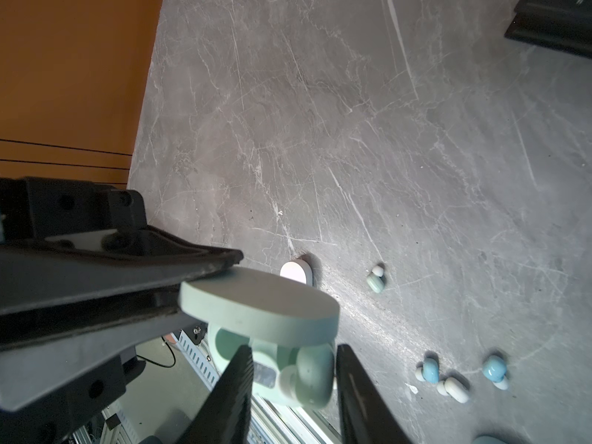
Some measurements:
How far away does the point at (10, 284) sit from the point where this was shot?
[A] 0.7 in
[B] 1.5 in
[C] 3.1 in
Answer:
[C] 3.1 in
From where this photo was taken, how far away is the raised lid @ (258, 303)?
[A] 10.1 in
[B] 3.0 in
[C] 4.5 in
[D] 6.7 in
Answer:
[B] 3.0 in
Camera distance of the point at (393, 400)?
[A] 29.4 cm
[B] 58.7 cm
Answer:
[A] 29.4 cm
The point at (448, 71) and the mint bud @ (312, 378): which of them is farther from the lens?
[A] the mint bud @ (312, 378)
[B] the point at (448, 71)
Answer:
[B] the point at (448, 71)
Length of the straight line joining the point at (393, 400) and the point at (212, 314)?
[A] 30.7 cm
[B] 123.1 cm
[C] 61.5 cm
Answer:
[A] 30.7 cm
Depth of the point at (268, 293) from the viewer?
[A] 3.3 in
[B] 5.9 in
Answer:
[A] 3.3 in
